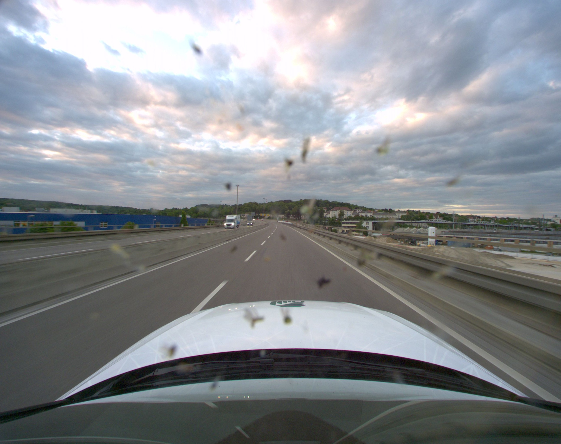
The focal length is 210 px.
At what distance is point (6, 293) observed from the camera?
4171mm

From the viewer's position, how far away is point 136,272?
6.65m

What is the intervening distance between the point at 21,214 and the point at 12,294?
115 metres

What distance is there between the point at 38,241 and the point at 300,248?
15960 mm

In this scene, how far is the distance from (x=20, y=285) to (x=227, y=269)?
4468 millimetres

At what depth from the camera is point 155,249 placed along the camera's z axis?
29.7 ft

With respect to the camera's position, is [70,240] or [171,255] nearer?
[171,255]

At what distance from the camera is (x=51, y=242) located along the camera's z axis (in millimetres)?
13308

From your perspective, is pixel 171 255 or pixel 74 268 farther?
pixel 171 255

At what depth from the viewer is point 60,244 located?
1347 centimetres

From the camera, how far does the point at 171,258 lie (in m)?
8.95

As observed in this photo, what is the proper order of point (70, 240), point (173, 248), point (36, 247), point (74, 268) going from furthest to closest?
point (70, 240) > point (36, 247) > point (173, 248) > point (74, 268)

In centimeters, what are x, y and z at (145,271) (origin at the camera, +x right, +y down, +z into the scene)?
(-448, 162, 678)

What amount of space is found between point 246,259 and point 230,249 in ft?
12.0

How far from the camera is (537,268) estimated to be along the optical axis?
49903mm

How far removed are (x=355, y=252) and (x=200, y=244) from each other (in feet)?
31.8

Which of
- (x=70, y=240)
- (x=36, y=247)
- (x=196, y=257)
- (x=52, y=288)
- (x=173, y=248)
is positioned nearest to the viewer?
(x=52, y=288)

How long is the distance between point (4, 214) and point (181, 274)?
11958 centimetres

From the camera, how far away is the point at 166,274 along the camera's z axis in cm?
636

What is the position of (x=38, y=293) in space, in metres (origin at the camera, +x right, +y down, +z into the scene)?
(-5.15, 1.50, 4.40)

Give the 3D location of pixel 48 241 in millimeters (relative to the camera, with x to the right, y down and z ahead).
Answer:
(-15005, 1278, 13372)

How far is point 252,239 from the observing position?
19.4 m

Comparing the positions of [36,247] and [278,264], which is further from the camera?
[36,247]
